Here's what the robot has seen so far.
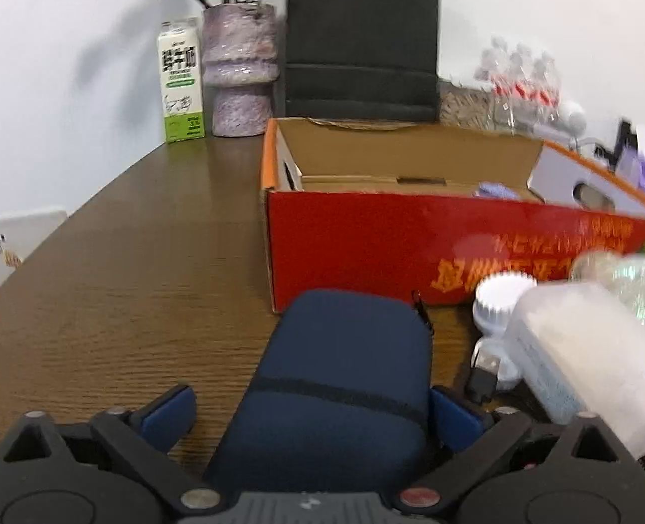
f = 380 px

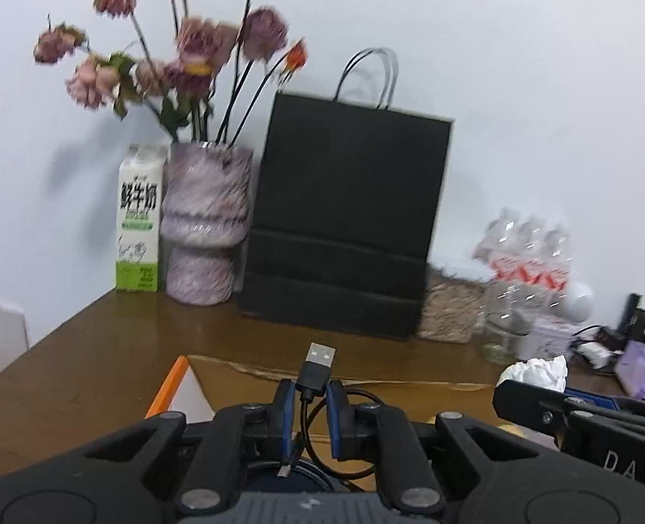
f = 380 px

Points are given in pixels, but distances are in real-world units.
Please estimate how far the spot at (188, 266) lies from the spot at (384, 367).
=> 0.321 metres
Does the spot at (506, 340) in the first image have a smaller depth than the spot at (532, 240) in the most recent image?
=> yes
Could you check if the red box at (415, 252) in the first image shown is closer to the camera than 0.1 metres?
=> no
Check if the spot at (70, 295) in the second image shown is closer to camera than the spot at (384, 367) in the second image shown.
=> no
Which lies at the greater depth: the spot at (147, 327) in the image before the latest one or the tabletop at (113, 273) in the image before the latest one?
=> the tabletop at (113, 273) in the image before the latest one
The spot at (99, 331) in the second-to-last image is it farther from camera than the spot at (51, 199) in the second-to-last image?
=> no
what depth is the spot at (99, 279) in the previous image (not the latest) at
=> 0.242 metres
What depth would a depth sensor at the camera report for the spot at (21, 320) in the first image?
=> 0.199 metres
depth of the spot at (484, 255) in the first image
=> 0.196 metres
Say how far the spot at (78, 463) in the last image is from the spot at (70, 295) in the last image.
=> 0.799 metres
